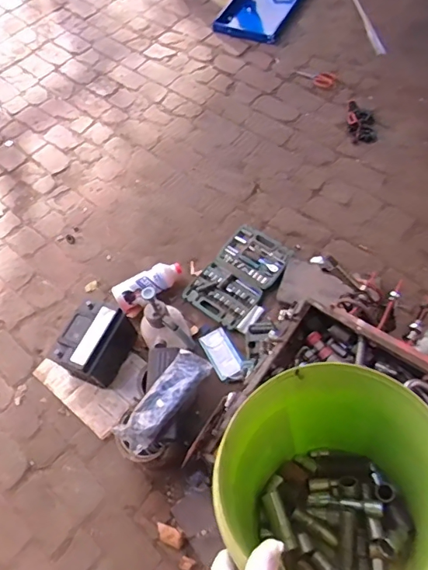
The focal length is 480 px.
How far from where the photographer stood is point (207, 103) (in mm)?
1953

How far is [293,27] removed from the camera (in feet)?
7.164

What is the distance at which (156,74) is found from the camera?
2.121 m

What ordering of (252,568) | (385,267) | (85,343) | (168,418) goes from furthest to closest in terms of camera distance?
(385,267) → (85,343) → (168,418) → (252,568)

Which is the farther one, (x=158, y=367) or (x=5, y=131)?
(x=5, y=131)

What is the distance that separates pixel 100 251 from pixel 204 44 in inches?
40.41

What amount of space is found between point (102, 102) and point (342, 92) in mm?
1038

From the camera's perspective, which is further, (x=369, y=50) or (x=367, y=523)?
(x=369, y=50)

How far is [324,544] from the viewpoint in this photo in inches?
26.57

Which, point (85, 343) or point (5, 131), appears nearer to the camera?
point (85, 343)

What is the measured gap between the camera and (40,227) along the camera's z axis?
1903mm

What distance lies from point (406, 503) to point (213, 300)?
3.499 ft

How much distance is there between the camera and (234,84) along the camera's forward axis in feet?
6.466

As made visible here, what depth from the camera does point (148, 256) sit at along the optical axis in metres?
1.797

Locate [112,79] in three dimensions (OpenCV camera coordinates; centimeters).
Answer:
(-45.1, -91.6, 214.0)

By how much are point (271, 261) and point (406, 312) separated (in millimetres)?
510

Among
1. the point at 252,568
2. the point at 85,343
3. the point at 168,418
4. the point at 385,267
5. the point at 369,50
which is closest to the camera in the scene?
the point at 252,568

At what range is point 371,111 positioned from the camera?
1.948 meters

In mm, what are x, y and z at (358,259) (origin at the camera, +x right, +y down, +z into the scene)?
(554, -97, 1800)

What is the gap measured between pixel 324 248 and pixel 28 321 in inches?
43.44

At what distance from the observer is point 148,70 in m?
2.136

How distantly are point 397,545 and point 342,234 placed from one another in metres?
1.297

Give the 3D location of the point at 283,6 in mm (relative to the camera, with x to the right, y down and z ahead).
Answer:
(318, -1276, 2151)
